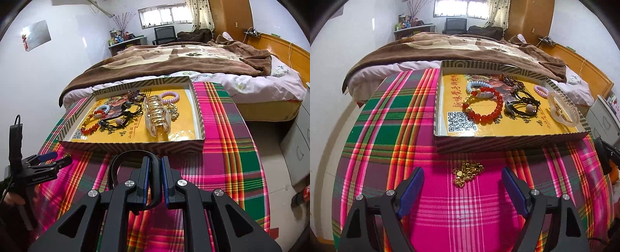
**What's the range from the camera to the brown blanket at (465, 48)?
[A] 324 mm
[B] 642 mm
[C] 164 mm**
B

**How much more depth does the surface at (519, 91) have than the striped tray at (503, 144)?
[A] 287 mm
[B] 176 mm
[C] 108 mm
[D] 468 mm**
C

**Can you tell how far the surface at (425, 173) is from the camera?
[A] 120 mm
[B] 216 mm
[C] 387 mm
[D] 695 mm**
A

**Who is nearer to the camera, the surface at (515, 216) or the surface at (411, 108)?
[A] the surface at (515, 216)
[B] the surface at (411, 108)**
A

